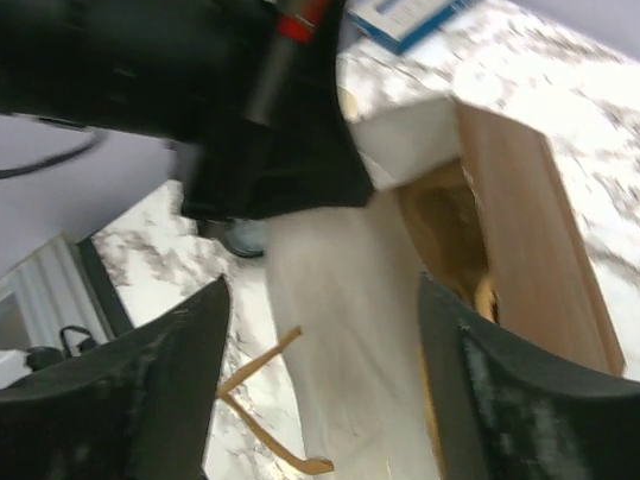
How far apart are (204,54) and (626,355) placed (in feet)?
1.525

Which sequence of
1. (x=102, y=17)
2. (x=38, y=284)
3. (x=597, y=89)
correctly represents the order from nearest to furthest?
1. (x=102, y=17)
2. (x=597, y=89)
3. (x=38, y=284)

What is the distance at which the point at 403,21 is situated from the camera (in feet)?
2.213

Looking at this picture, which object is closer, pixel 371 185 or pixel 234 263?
pixel 371 185

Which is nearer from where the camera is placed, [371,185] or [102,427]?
[102,427]

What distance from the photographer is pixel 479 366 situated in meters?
0.082

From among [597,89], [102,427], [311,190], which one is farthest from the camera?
[597,89]

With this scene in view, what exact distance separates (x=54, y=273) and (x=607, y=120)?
762mm

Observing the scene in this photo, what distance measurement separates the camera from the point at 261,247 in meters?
0.578

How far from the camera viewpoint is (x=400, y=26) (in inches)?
26.40

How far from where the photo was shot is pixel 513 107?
59.2 cm

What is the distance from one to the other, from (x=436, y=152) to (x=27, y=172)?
1.922ft

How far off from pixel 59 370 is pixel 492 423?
0.075 meters

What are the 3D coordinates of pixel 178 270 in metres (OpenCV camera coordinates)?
(-0.183, 0.039, 0.616)

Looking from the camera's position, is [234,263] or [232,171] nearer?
[232,171]

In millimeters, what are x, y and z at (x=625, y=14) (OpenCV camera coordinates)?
(382, -281, 553)

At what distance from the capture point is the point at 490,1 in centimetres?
69.3

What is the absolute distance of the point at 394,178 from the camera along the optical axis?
229 millimetres

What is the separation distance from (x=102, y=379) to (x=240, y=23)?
9.6cm

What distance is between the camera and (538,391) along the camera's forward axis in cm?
6.2

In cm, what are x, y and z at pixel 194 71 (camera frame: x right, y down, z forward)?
(-3.7, -5.0, 13.8)

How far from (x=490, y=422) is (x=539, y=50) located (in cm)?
68.2

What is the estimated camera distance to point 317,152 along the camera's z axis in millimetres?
194
